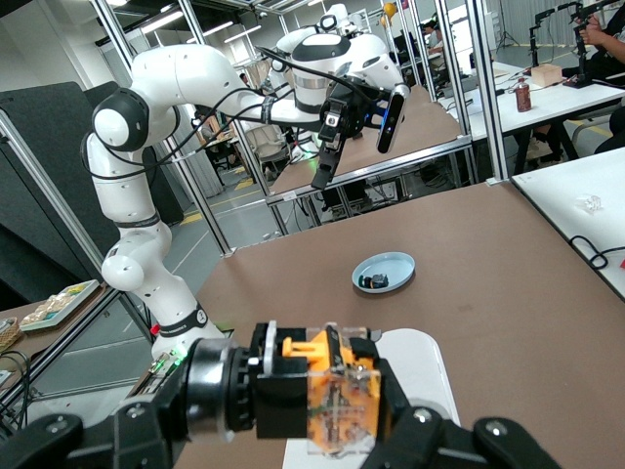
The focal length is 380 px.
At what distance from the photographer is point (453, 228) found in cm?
120.3

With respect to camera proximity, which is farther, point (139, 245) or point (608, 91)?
point (608, 91)

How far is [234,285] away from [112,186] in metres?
0.681

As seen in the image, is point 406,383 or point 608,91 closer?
point 406,383

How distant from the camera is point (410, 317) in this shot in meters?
0.908

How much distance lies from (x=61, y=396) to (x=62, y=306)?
108.4 cm

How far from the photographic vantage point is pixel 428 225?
4.184ft

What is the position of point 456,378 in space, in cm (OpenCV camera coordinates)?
(26.9, 27.0, 71.3)

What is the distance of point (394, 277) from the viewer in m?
1.049

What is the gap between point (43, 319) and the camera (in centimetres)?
165.5

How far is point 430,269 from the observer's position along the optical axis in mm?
1050

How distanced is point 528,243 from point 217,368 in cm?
106.1

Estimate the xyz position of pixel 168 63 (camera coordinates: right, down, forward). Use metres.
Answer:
(-0.277, -0.328, 0.710)

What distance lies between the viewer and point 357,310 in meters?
1.002

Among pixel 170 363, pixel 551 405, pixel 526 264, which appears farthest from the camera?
pixel 170 363

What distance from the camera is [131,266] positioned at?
0.796 meters

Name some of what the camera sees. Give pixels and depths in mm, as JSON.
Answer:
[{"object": "switch", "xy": [332, 392], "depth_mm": 122}]

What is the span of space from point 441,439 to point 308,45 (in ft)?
2.254
